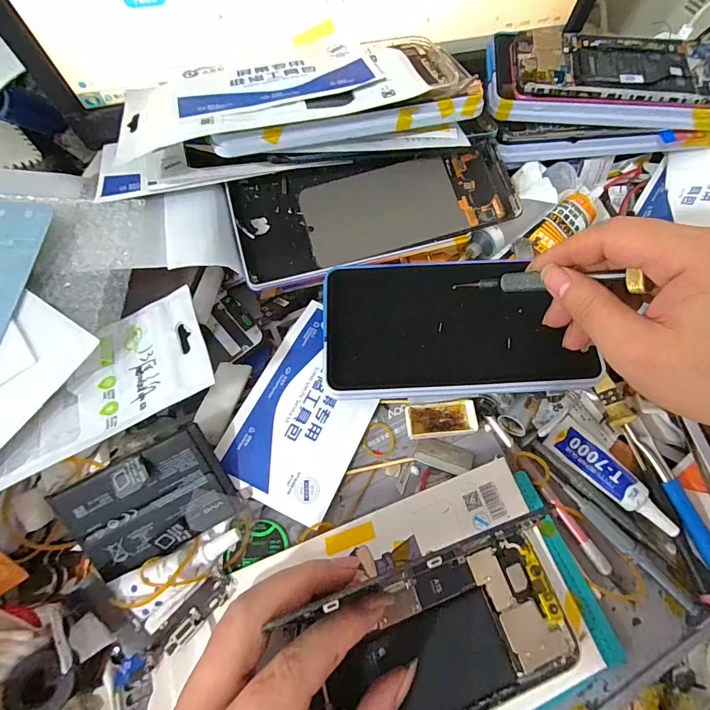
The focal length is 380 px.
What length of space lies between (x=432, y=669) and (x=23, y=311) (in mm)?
311

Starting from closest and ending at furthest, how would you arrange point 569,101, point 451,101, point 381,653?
point 381,653
point 451,101
point 569,101

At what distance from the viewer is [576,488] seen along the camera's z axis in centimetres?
24.9

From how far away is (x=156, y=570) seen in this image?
0.761 feet

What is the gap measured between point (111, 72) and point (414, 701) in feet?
1.445

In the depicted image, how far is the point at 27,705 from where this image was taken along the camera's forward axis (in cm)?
21.0

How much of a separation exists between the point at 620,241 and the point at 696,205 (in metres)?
0.216

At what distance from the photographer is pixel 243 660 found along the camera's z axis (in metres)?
0.172

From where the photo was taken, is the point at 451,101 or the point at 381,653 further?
the point at 451,101

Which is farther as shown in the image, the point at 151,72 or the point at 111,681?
the point at 151,72

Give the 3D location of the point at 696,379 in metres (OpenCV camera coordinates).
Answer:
(0.144, 0.010, 0.151)

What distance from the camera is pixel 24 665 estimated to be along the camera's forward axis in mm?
215

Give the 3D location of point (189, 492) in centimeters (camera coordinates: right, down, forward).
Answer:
(-9.7, 8.1, 24.1)

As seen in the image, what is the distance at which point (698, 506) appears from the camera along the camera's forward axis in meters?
0.241

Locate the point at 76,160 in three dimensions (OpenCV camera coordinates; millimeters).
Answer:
(-226, -161, 320)

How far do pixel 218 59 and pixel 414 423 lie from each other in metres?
0.295

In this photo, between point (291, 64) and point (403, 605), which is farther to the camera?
point (291, 64)

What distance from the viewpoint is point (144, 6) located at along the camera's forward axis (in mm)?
241

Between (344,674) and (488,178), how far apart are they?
342 millimetres

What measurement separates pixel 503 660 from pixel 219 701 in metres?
0.146

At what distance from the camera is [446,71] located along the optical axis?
0.264m

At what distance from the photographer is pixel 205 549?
0.772 feet

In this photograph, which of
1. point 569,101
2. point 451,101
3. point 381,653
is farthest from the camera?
point 569,101
